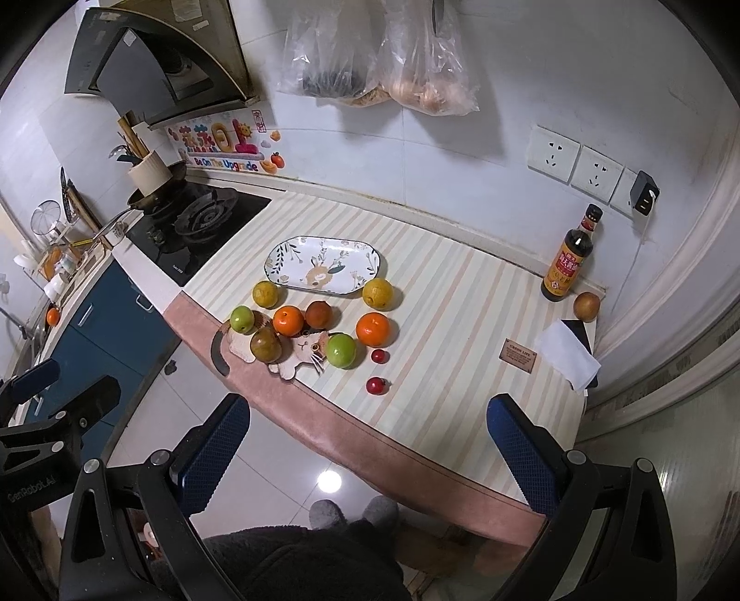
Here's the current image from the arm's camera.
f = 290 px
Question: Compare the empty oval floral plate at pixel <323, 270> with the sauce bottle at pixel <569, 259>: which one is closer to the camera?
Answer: the sauce bottle

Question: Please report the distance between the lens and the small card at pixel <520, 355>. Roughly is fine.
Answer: 504 mm

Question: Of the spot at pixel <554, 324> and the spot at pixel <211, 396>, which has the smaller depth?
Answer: the spot at pixel <554, 324>

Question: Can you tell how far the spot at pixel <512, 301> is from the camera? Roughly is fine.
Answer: 571 mm

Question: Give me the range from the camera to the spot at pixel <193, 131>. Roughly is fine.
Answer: 847 mm

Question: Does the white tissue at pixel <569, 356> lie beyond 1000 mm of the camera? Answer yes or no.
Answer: no

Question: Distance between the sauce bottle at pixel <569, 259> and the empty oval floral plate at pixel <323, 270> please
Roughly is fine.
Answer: 537 mm

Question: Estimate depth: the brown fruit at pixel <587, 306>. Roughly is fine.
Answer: 490 mm

